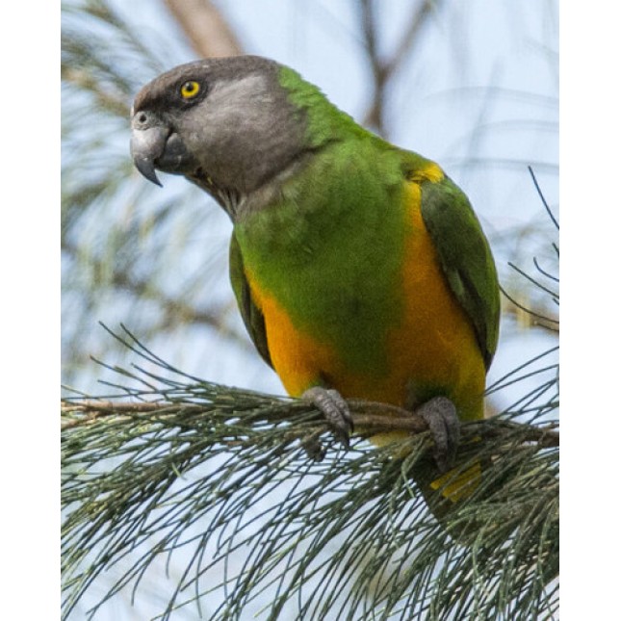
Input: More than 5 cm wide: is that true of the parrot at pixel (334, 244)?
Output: Yes
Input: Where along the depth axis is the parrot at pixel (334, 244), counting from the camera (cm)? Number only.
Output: 48.3
